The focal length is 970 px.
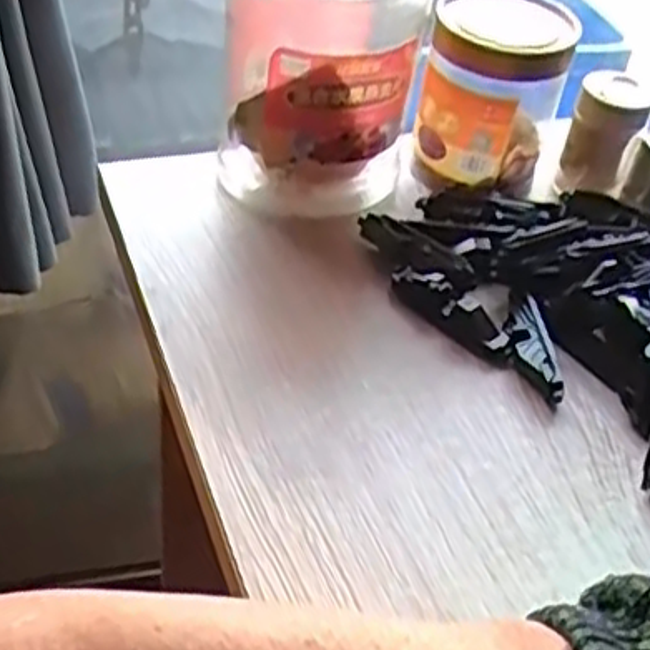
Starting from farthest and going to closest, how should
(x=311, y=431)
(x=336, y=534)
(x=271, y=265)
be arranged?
(x=271, y=265) → (x=311, y=431) → (x=336, y=534)

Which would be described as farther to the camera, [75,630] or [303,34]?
[303,34]

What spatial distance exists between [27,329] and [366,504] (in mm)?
947

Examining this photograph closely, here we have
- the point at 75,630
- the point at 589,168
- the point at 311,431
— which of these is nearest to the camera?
the point at 75,630

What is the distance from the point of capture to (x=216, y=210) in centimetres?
61.6

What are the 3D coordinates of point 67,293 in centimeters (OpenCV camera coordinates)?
(-33.7, -4.1, 127.6)

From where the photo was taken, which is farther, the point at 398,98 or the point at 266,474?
the point at 398,98

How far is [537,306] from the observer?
0.543m

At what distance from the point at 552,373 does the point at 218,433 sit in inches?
6.85

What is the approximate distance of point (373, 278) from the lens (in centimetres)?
57.4

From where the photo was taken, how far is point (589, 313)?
52.7 centimetres

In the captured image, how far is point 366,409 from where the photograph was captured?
49.2 cm

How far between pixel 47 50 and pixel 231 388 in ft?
1.114

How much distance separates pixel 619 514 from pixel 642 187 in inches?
10.72

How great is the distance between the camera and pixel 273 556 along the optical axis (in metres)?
0.413

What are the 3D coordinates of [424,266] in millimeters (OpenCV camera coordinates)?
(57, -33, 559)

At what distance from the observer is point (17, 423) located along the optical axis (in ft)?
4.564

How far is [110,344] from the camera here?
1.365 meters

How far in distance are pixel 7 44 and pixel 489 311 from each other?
37.6cm

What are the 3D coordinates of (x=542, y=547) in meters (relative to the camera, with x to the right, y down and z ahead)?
(0.099, 0.101, 0.437)

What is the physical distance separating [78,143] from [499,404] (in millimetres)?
420

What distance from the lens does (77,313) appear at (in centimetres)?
130.7

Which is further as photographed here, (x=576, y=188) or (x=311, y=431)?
(x=576, y=188)
